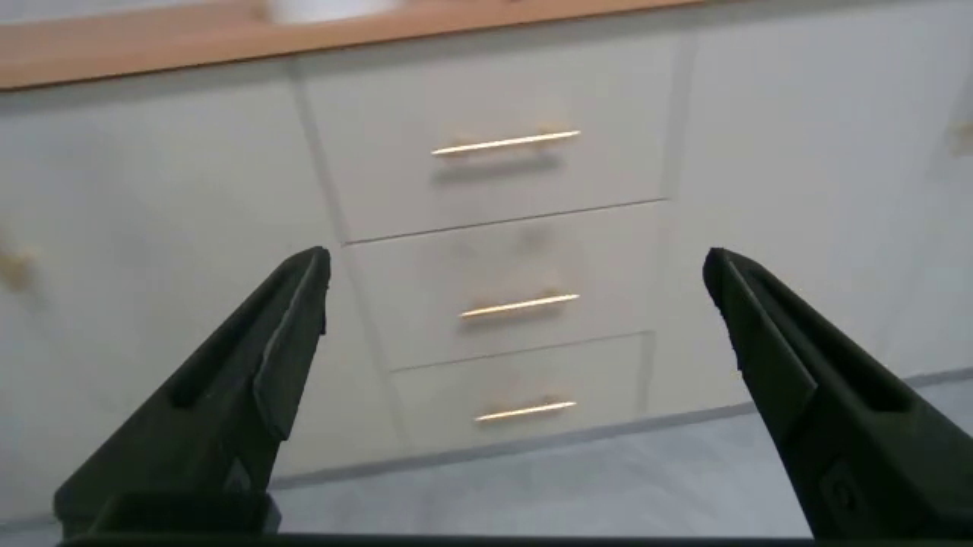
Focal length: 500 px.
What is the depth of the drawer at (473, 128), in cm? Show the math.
Actual size ≈ 39.2 cm
Opposite edges: (322, 149), (667, 103)
Size in pixels = sqrt((667 - 322)^2 + (149 - 103)^2) = 348 px
Depth = focal length * actual size / size in pixels = 500 * 39.2 / 348 = 56.3 cm
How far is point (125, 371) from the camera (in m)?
0.66
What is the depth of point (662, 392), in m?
0.88
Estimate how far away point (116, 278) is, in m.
0.58
